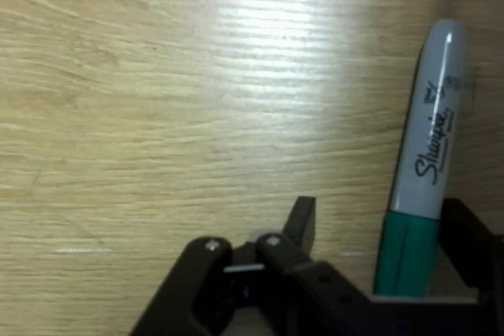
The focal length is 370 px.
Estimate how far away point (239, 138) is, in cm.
17.5
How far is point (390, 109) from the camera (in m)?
0.181
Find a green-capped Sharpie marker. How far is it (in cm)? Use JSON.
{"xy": [422, 159], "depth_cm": 16.8}
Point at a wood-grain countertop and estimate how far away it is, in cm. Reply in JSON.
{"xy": [126, 136], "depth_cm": 17.1}
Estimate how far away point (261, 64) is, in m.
0.175
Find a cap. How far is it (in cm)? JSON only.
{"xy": [409, 253], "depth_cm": 16.8}
